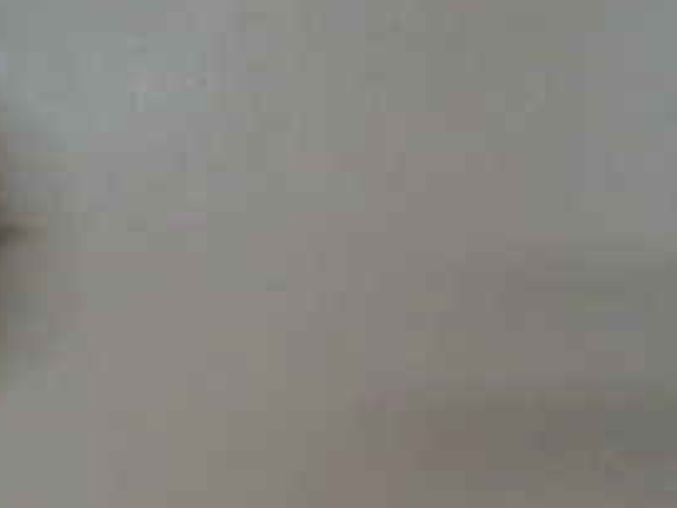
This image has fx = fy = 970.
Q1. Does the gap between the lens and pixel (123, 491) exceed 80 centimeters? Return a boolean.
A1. False

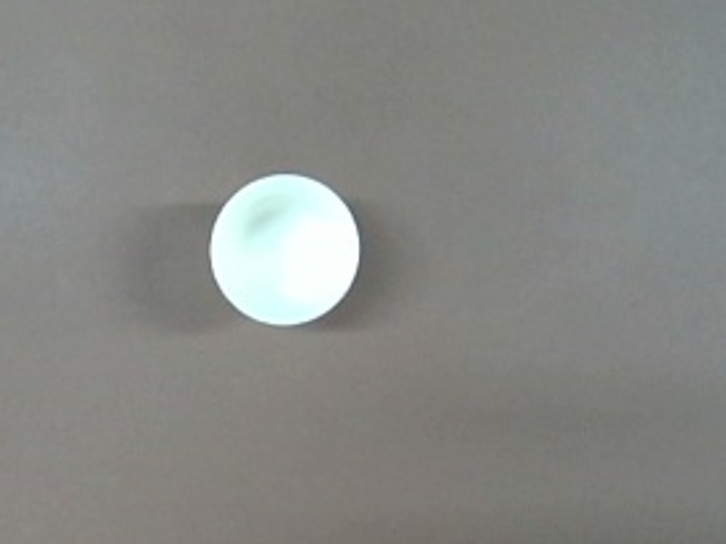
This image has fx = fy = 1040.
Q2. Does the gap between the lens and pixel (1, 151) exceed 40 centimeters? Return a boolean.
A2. True

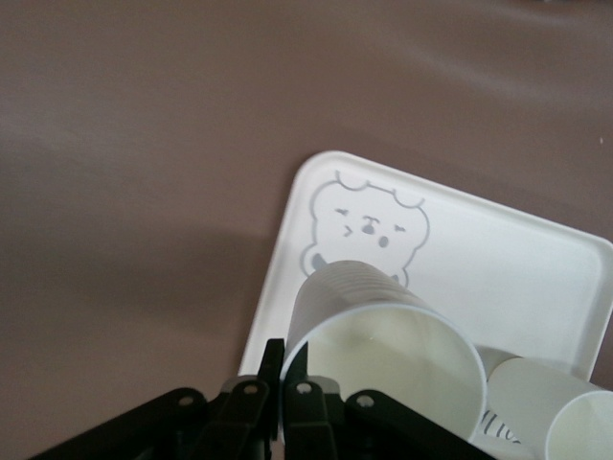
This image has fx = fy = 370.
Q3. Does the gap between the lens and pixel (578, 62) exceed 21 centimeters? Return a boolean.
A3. True

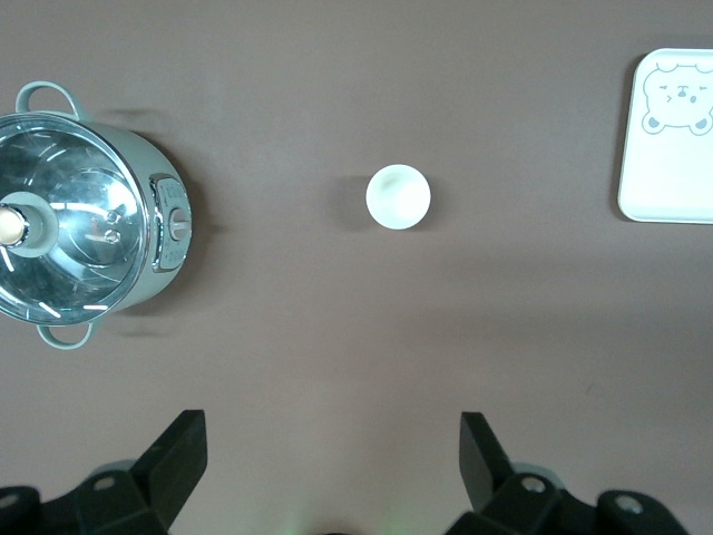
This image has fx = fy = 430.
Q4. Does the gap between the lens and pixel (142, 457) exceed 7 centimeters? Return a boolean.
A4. True

